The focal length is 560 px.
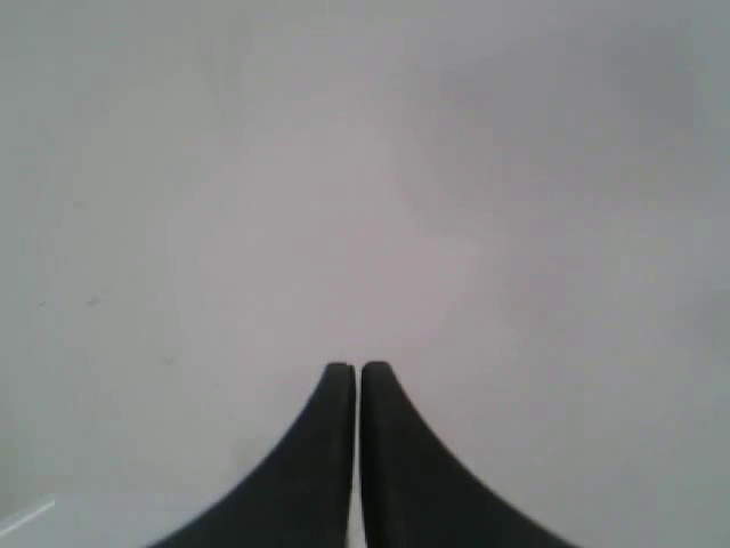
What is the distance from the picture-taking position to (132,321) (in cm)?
71.1

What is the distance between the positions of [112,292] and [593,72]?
60.7cm

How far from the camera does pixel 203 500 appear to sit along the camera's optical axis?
0.699 metres

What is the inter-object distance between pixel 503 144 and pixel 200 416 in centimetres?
47.9

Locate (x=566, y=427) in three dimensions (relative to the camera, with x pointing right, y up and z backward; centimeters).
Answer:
(20.9, -18.4, -58.3)

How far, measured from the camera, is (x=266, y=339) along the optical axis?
0.666m

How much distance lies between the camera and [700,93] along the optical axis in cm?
52.1

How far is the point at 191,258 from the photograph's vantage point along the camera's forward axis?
681 millimetres

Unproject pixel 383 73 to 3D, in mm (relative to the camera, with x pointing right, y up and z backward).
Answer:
(22, 186, -600)

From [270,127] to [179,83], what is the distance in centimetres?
12.4

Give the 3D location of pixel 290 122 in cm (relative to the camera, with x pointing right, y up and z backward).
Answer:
(-8.2, 14.1, -63.2)

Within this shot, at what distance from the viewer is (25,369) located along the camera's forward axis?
759mm

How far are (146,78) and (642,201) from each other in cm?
56.2

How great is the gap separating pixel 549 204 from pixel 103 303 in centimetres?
55.1

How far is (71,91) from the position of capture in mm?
698

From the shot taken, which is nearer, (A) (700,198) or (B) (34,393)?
(A) (700,198)

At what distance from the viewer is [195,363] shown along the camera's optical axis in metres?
0.692

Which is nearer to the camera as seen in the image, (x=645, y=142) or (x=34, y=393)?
(x=645, y=142)

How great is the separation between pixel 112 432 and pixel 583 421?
572 mm

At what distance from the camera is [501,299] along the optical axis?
1.936ft
